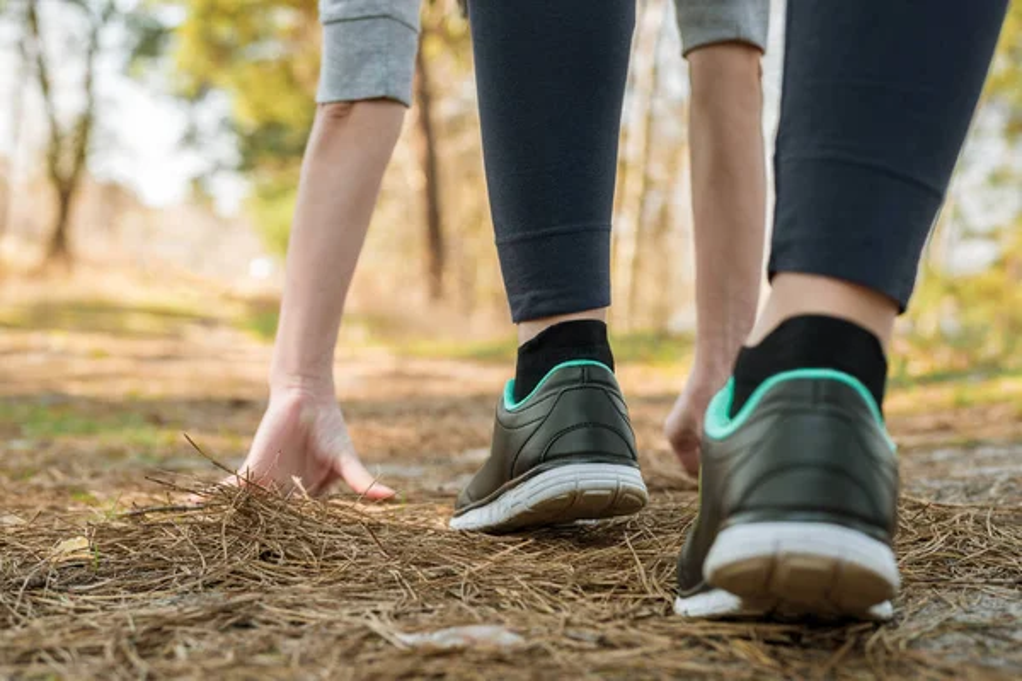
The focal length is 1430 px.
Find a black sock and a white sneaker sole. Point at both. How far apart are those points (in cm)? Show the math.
Black sock: at (811, 354), depth ≈ 62.5 cm
White sneaker sole: at (796, 572), depth ≈ 59.5 cm
Offset in the image plane ≈ 9.1 cm
Depth offset = 62.5 − 59.5 = 3.0 cm
Total distance = √(offset in the image plane² + depth offset²) = √(9.1² + 3.0²) = 9.6 cm
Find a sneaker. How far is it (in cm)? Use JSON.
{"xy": [794, 504], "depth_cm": 60.4}
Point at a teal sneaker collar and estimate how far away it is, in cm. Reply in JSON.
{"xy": [726, 399], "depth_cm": 67.9}
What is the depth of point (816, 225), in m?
0.629
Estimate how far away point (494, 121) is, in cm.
83.6
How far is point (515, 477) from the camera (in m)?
0.840
